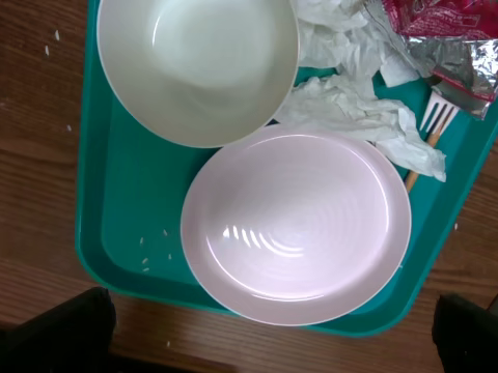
The in-plane displacement between the gripper axis and the white bowl near (x=198, y=55) amounts to 5.3 centimetres to the left and 5.2 centimetres up.
Along the gripper's pointing direction, the white bowl near (x=198, y=55) lies ahead of the fingertips by 18.4 centimetres.
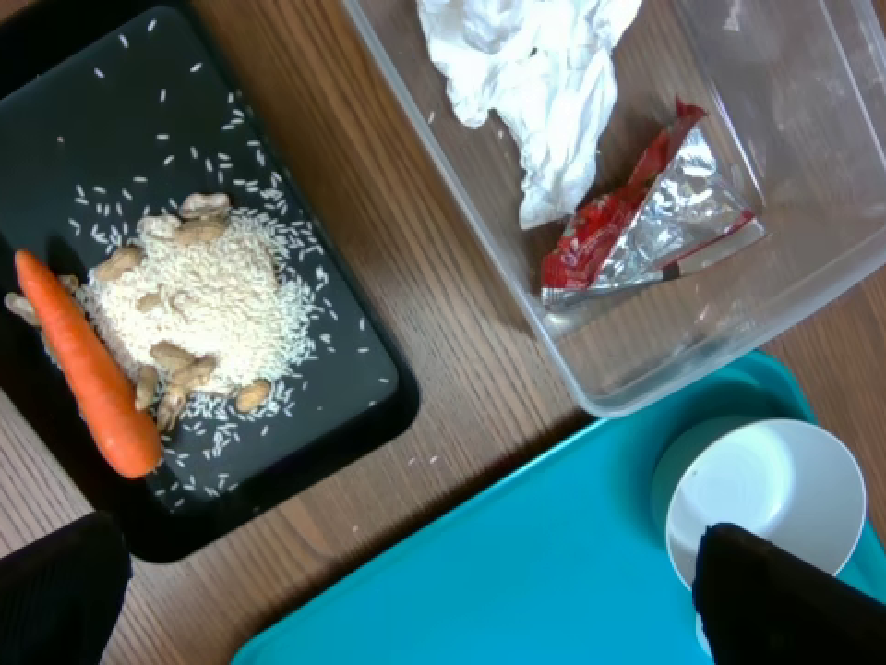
The in-plane displacement between the gripper axis and the black tray near (x=32, y=119) amounts to 20.2 centimetres to the left and 3.6 centimetres up.
Along the gripper's pointing direction, the carrot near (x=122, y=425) lies ahead of the fingertips by 19.8 centimetres.
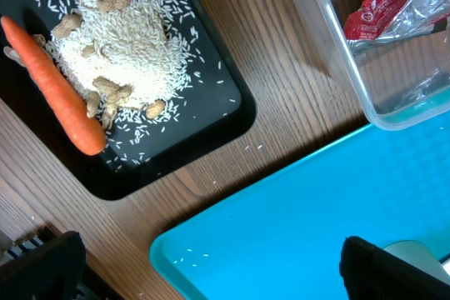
Along the gripper's pointing direction, the teal tray near (x=383, y=187) lies ahead of the fingertips by 19.0 centimetres.
